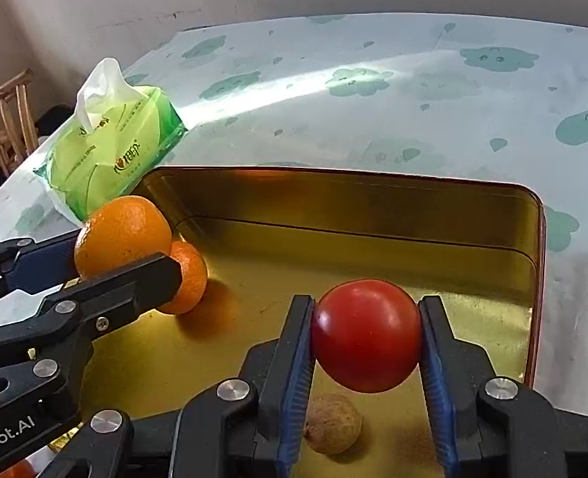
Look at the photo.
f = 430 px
(1) I'm wondering how far the surface at (335, 100) is from the surface at (142, 148).
Solution: about 17.2 centimetres
(2) How much farther away does the surface at (252, 286) sit than the surface at (245, 446)?
Solution: about 16.9 centimetres
(3) What's the depth of the surface at (142, 148) in this frame?
Solution: about 35.1 centimetres
